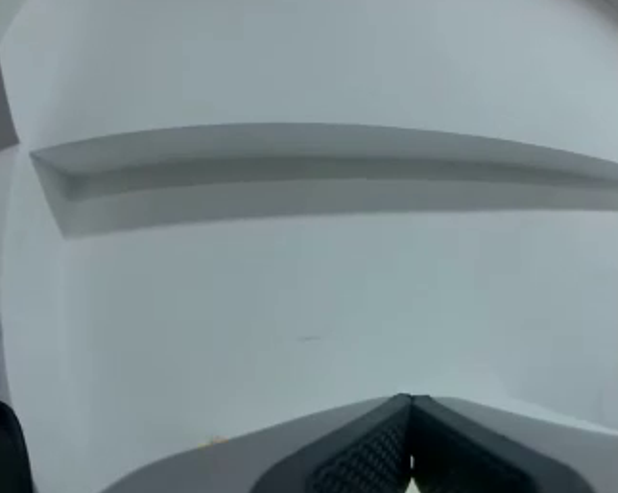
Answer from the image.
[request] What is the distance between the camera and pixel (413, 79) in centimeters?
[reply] 59.3 centimeters
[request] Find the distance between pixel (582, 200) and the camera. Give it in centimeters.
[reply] 76.1 centimeters
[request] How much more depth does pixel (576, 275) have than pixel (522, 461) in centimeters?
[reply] 65.3 centimeters
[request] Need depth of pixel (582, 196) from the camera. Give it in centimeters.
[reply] 76.5 centimeters
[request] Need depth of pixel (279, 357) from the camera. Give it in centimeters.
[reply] 62.1 centimeters
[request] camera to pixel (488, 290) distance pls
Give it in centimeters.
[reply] 67.5 centimeters
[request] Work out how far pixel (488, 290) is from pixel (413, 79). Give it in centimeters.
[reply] 58.5 centimeters
